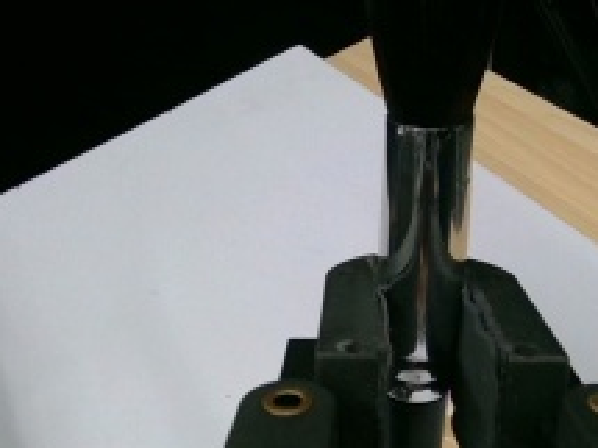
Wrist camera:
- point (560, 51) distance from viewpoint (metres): 1.315
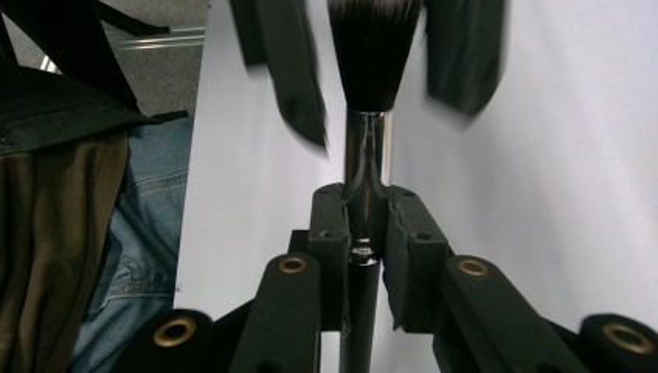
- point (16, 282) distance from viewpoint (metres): 0.210
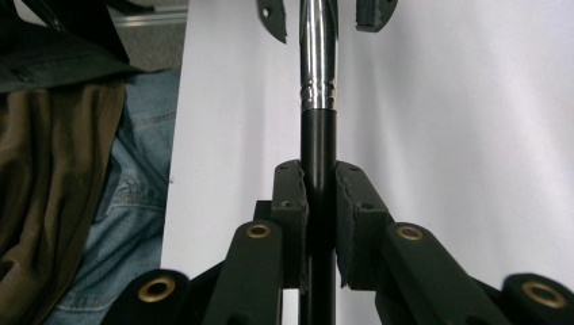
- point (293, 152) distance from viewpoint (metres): 0.191
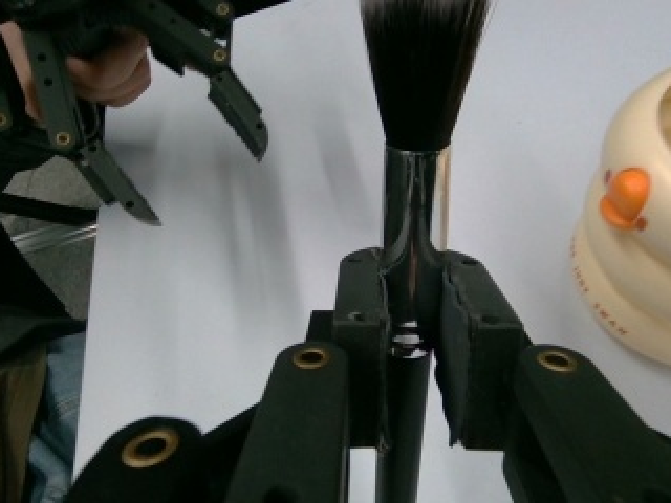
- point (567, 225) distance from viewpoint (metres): 0.248
